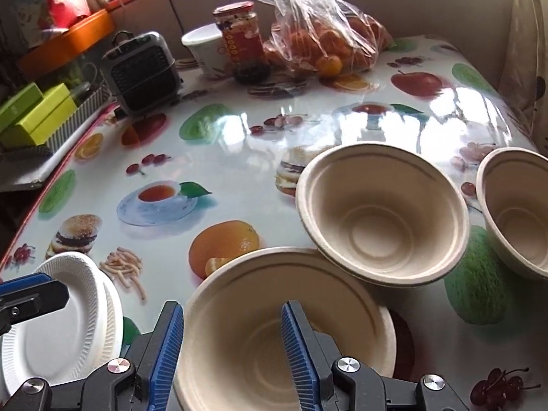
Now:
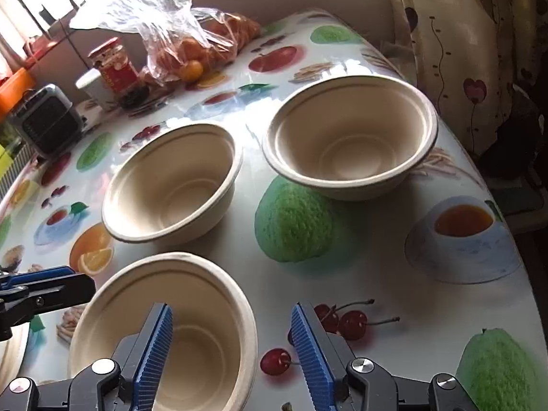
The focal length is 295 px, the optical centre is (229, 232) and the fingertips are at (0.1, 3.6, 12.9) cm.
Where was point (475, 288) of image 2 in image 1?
out of view
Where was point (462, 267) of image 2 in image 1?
out of view
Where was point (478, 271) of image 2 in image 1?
out of view
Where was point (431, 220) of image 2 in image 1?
out of view
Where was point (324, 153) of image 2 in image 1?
[499, 216]
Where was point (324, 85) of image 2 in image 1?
[514, 154]
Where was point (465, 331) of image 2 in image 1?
out of view
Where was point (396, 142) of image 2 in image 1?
out of view
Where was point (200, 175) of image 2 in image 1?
[381, 203]
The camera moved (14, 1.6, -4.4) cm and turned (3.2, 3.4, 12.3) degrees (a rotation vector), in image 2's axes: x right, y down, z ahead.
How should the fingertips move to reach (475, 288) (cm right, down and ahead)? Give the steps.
In image 1: out of view, so can't triangulate
Estimated depth: about 13.1 cm
Right of the camera: about 15.0 cm
Down from the camera: about 3.4 cm
From the fingertips = (right, down, depth) - fingertips = (15.0, 3.4, 13.1) - (0.1, 3.6, 12.9) = (14.9, -0.2, 0.2) cm
Between the fingers? no
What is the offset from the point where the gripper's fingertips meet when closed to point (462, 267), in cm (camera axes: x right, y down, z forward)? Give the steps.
In image 1: out of view, so can't triangulate
Estimated depth: about 14.2 cm
Right of the camera: about 14.6 cm
Down from the camera: about 2.2 cm
From the fingertips = (right, down, depth) - fingertips = (14.6, 2.2, 14.2) - (0.1, 3.6, 12.9) = (14.5, -1.4, 1.3) cm
Between the fingers? no
